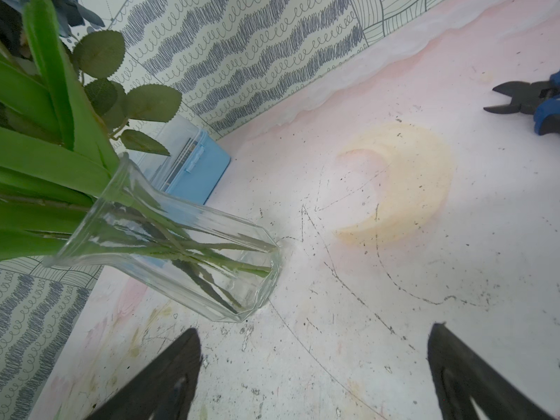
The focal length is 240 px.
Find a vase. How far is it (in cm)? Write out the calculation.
Pixel: (198, 252)
Edges: (89, 210), (262, 304)
Size in pixels = sqrt((262 - 89)^2 + (304 - 210)^2) = 197 px
Real size: about 18.1 cm
Distance = focal length * real size / size in pixels = 240 * 18.1 / 197 = 22.1 cm
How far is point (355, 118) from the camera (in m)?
0.334
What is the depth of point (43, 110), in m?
0.131
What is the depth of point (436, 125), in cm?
25.4
